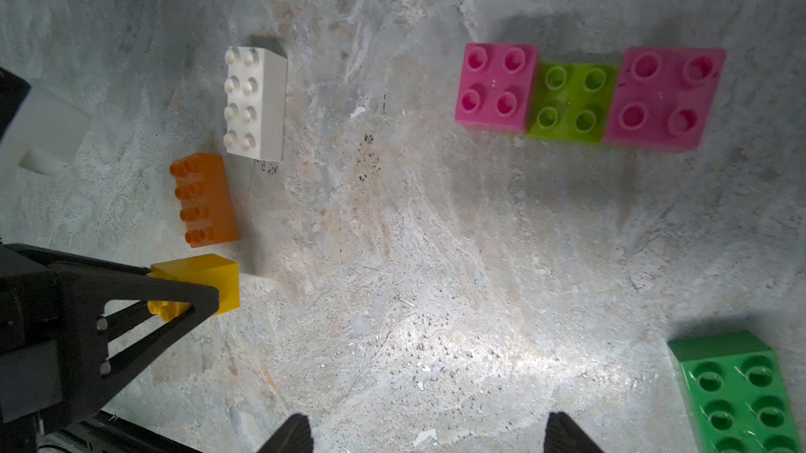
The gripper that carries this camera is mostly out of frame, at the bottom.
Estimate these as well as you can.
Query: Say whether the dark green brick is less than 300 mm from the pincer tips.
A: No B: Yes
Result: B
